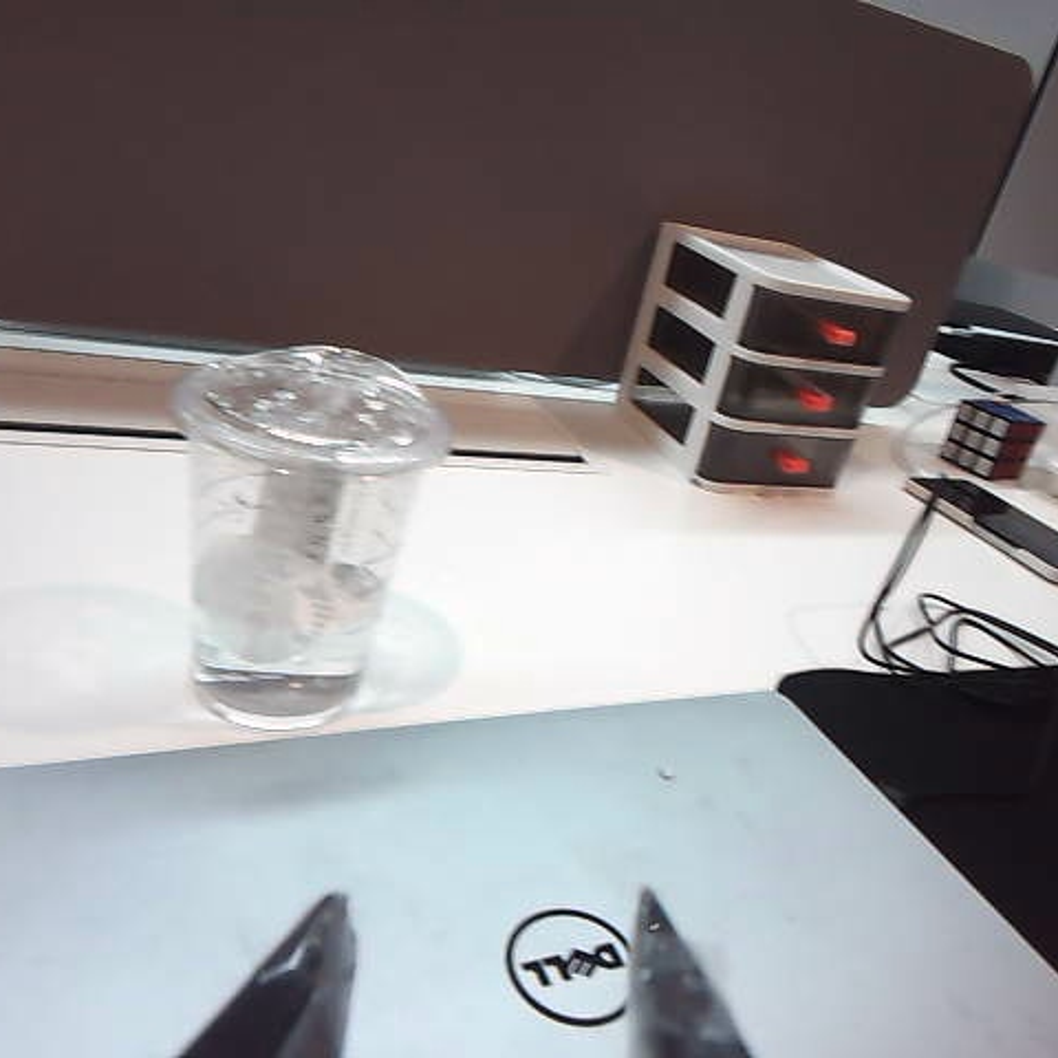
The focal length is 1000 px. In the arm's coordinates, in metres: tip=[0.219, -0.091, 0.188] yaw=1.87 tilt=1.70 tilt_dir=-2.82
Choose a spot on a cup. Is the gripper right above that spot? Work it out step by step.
Cup: pixel (309, 541)
Spot straight below the gripper: below the image
Offset right in the image ≈ -0.072 m
Offset up in the image ≈ 0.237 m
Image right, in the arm's axes = (cos(yaw), sin(yaw)) = (cos(1.87), sin(1.87)) = (-0.295, 0.956)
Image up, in the arm's axes = (-sin(yaw), cos(yaw)) = (-0.956, -0.295)
Move = offset right * image right + offset up * image up = -0.072 * (-0.295, 0.956) + 0.237 * (-0.956, -0.295) = (-0.205, -0.139) m
New position = tip + move = (0.219, -0.091) + (-0.205, -0.139) = (0.014, -0.230) m
Length of the move = sqrt((-0.205)^2 + (-0.139)^2) = 0.248 m
Lined up (within 0.02 m)? 0.248 >= 0.02, so no
